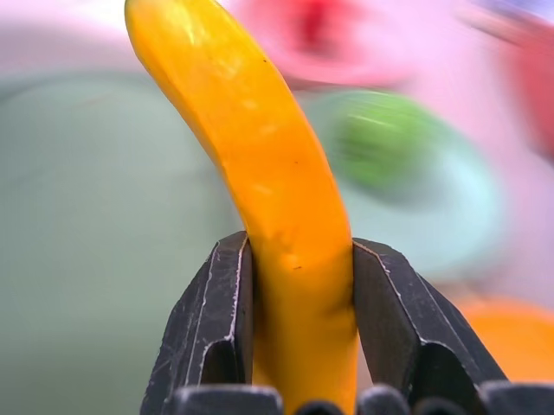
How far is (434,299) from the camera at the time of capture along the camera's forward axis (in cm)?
6.6

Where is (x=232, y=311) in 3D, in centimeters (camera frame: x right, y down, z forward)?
(-0.7, 1.9, 6.2)

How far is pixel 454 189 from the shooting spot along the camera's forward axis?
0.293m

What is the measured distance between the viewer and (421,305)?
2.54 inches

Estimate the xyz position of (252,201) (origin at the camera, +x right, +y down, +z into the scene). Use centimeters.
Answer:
(-0.5, -0.1, 8.3)

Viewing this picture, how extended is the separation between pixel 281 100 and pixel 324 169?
0.020 meters

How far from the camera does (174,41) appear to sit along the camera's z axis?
8.3cm

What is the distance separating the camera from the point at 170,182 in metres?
0.238

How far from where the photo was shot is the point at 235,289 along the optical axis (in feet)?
0.218

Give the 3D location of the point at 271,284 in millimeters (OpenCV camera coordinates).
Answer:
(0, 19, 84)

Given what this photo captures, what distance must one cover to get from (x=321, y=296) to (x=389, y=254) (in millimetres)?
19

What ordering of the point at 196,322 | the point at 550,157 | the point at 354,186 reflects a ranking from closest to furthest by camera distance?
the point at 196,322 < the point at 354,186 < the point at 550,157

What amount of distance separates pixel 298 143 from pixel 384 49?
1.227 feet

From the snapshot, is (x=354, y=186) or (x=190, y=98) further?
(x=354, y=186)

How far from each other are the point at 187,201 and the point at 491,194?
0.246 metres

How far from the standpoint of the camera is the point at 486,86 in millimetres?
436

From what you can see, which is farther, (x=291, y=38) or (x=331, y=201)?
(x=291, y=38)

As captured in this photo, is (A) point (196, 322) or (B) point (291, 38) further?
(B) point (291, 38)

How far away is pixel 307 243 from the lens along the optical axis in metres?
0.082

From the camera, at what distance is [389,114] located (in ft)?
0.781

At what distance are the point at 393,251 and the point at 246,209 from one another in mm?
36

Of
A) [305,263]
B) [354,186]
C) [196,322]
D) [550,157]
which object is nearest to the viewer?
[196,322]
